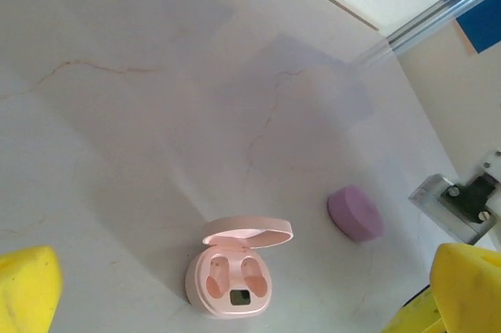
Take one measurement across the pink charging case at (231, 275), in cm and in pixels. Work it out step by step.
Real span: about 5.8 cm
Edges: (217, 317), (253, 216)
Span in pixels = sqrt((253 - 217)^2 + (317 - 216)^2) = 107 px
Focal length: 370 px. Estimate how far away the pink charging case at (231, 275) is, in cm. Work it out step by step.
Distance = focal length * real span / span in pixels = 370 * 5.8 / 107 = 20.1 cm
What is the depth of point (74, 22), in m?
0.26
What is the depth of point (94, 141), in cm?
22.5
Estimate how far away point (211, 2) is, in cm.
39.8
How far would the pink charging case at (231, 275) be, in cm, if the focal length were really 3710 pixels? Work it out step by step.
Distance = focal length * real span / span in pixels = 3710 * 5.8 / 107 = 201.1 cm
